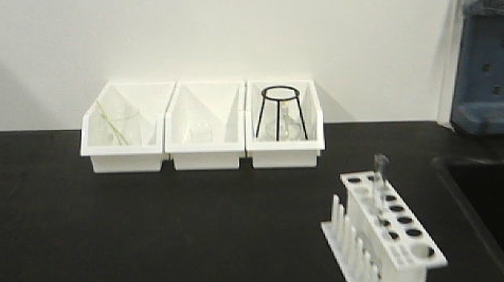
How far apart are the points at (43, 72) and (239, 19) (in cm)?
45.2
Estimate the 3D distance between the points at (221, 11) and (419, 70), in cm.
46.2
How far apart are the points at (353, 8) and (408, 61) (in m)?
0.17
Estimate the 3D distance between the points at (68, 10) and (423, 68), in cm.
78.2
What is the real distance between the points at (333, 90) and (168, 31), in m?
0.39
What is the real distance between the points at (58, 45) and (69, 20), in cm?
6.2
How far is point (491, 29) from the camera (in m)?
1.15
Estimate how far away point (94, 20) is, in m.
1.13
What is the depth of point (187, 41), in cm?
114.6
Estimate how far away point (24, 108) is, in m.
1.20
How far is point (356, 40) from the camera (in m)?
1.16
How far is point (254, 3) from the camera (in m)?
1.13
